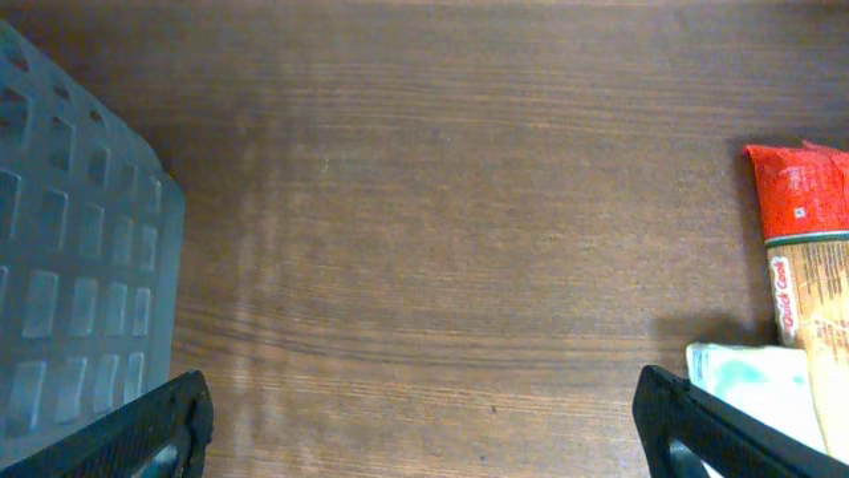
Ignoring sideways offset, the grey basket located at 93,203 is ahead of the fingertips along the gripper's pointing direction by 5.1 inches.
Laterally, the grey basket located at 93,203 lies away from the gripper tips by 6.6 inches to the left.
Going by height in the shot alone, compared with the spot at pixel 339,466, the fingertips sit higher.
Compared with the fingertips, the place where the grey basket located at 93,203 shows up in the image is higher.
